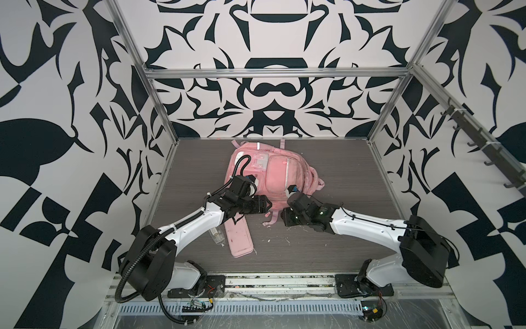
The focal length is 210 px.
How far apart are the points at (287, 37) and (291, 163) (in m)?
0.554
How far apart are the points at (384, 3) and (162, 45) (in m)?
0.884
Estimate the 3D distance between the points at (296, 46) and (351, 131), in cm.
61.9
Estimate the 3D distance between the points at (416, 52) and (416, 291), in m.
0.950
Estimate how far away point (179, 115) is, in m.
1.147
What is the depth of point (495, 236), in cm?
60.8
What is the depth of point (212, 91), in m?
1.048
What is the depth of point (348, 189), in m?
1.033
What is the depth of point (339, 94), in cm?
106.7
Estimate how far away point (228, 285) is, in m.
0.766
